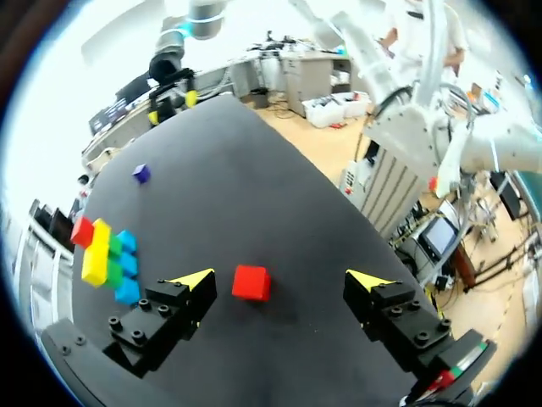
* **the surface at (362, 225) camera distance:** 0.210 m
* **the surface at (295, 264)–the surface at (367, 135) distance:** 0.426 m
* **the surface at (230, 137) distance from the surface at (328, 245):** 0.318 m
* **distance the surface at (202, 145) to the surface at (306, 330):** 0.413 m
